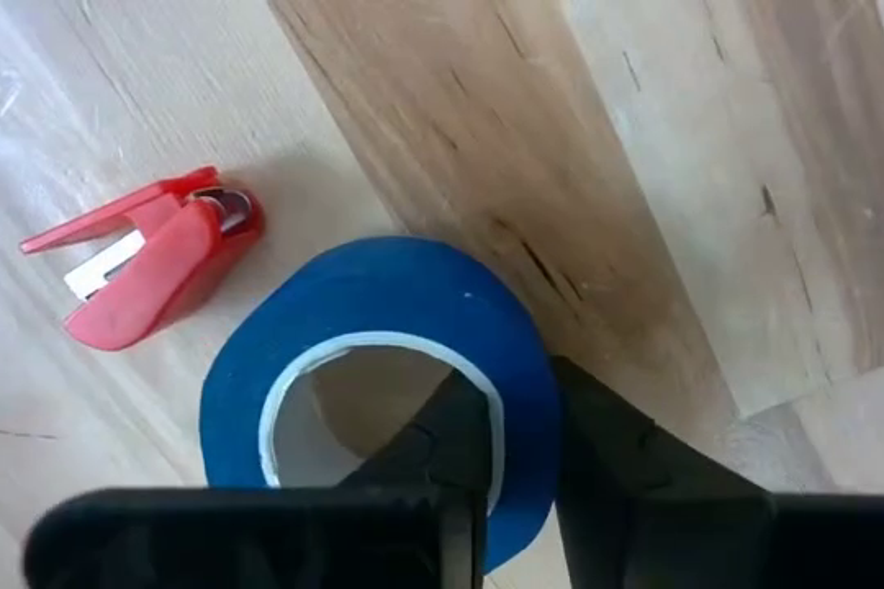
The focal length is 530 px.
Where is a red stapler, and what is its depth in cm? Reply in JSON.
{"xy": [148, 269], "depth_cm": 8.7}
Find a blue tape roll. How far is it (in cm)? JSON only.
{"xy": [383, 377], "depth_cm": 10.8}
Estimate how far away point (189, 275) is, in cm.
8.7
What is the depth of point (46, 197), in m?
0.102
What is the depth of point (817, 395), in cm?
10.0
